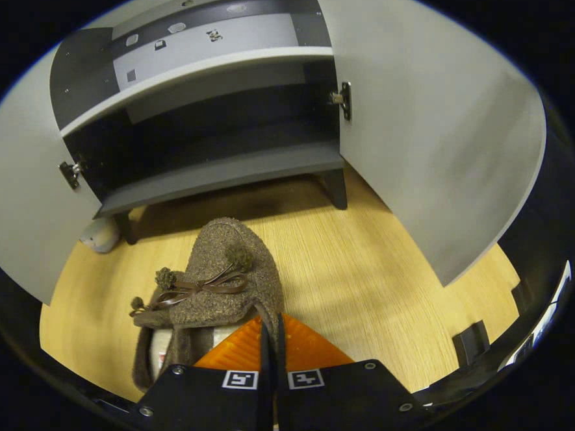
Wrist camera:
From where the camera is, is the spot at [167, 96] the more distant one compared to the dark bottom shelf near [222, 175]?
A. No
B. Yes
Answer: B
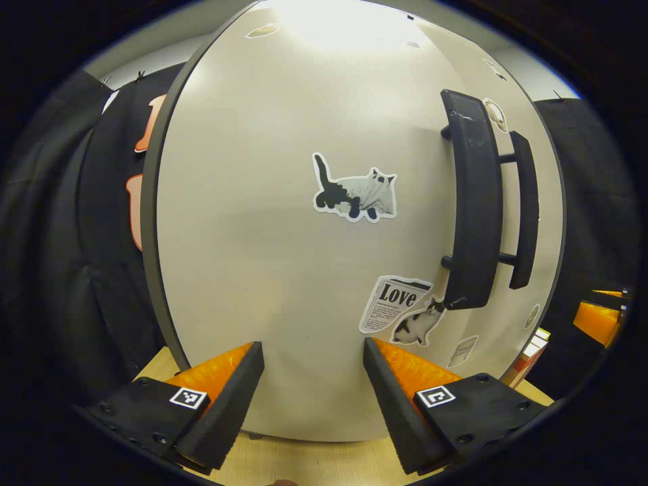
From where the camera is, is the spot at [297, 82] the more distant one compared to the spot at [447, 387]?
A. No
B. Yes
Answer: B
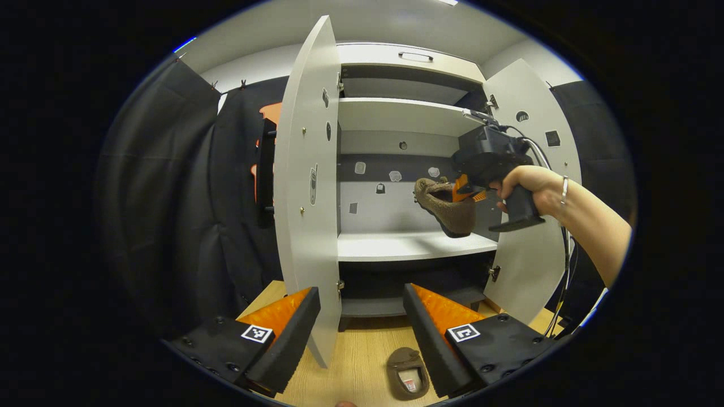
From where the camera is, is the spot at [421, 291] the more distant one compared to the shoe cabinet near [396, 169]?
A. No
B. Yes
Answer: A
